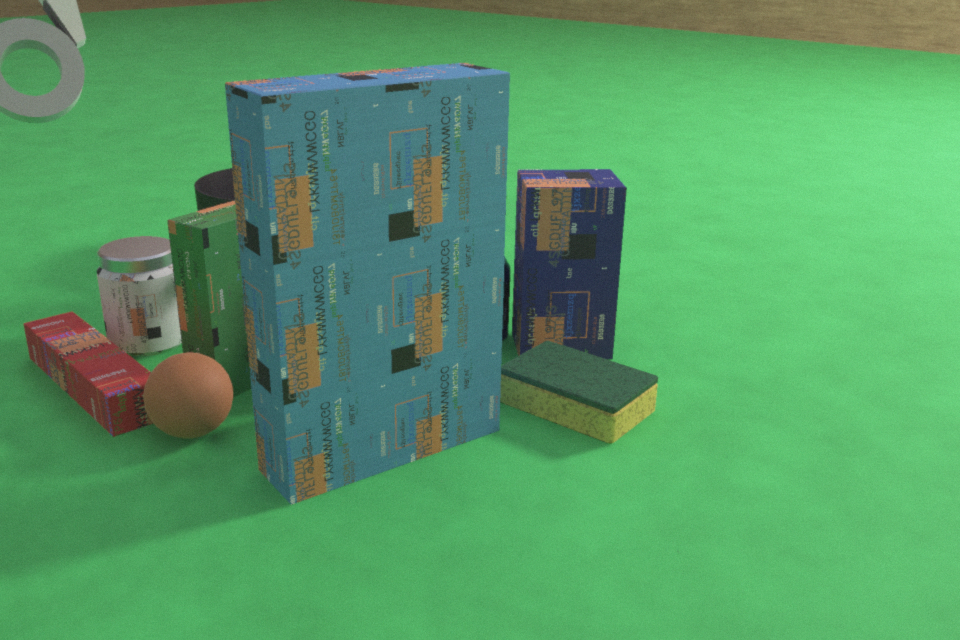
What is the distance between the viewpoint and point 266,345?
62.1 cm

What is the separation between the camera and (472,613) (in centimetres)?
55.2

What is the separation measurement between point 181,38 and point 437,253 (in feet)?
9.248

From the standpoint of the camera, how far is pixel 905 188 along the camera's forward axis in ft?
4.866

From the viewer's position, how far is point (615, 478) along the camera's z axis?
690 millimetres

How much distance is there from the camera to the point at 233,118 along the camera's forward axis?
0.581 m

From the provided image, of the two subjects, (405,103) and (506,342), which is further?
(506,342)

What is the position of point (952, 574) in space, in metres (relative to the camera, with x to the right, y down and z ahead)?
(0.302, 0.163, 0.594)

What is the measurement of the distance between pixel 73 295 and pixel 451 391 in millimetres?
518

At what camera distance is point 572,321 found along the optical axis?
85.9 centimetres

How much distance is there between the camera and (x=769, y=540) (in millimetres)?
623

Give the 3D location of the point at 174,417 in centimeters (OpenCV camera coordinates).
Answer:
(-22.9, 7.3, 69.7)

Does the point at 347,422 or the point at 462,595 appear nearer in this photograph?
the point at 462,595

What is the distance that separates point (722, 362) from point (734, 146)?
0.974 metres

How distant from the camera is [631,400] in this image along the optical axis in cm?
74.0

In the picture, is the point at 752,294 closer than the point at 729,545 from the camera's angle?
No

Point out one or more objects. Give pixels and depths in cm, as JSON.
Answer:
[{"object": "sponge", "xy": [578, 390], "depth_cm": 74.6}, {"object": "jar", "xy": [139, 295], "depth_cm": 83.8}]

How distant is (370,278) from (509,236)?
608 mm
